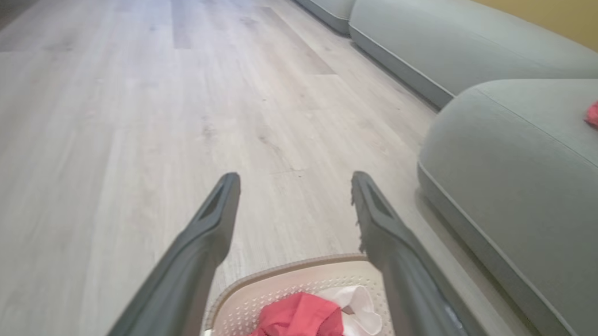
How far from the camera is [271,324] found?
0.449 metres

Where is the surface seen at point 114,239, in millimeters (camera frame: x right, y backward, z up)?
(-387, -599, -149)

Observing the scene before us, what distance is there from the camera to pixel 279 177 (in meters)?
0.798

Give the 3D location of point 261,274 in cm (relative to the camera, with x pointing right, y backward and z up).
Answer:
(-5.5, -41.9, -15.5)

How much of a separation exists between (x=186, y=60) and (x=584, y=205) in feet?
4.662

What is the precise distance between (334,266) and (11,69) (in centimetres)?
139.6

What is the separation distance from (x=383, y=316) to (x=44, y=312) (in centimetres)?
57.7

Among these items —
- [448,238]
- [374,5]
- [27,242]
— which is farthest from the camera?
[374,5]

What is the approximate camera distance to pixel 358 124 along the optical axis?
1.067 metres

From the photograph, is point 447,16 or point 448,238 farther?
point 447,16

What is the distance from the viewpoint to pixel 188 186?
2.393 feet

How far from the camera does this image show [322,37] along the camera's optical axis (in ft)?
5.959

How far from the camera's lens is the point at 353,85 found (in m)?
1.313

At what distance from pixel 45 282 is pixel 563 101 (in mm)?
1037

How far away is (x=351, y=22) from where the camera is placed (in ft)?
5.554

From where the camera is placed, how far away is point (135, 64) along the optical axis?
1175 millimetres

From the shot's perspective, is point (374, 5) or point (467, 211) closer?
point (467, 211)
